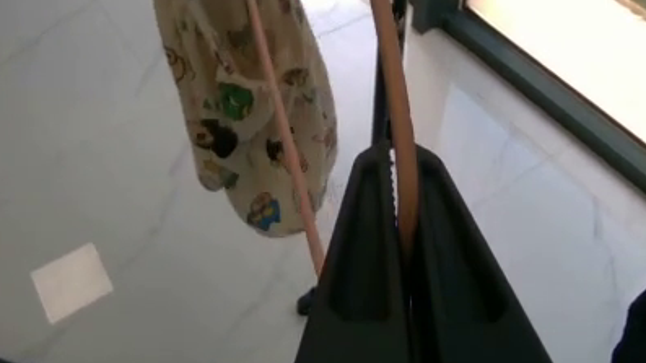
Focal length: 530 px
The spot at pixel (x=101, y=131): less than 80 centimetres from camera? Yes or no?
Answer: No.
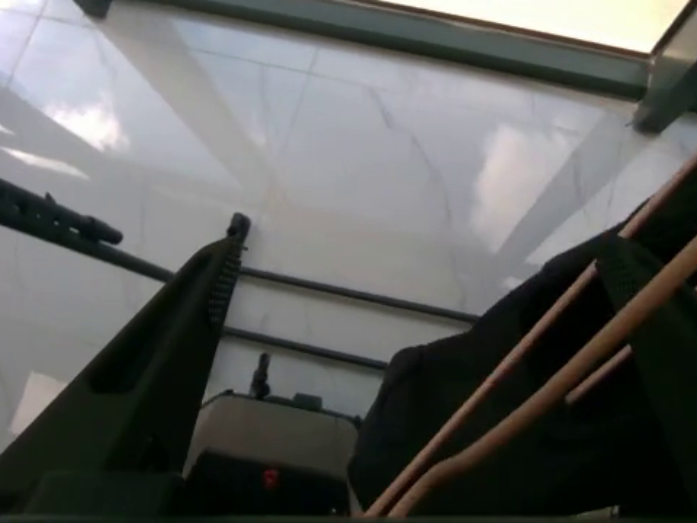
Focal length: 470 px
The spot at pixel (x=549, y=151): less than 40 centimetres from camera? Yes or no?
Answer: No.
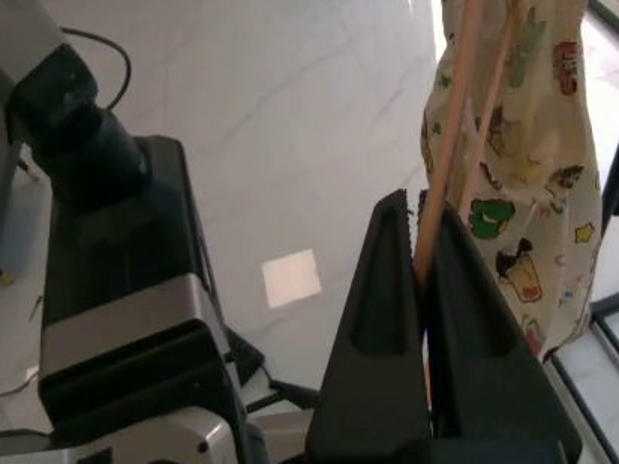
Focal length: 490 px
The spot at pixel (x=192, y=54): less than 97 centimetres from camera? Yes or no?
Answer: No.
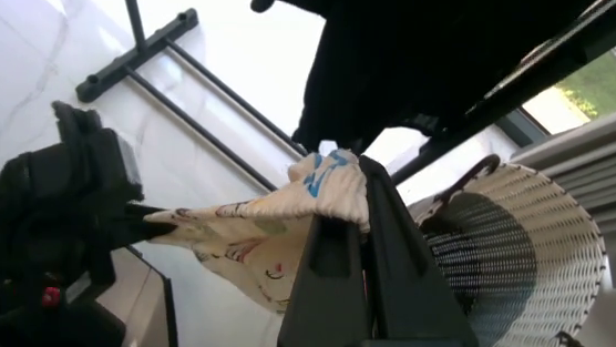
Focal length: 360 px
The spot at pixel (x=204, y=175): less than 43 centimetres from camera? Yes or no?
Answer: No.
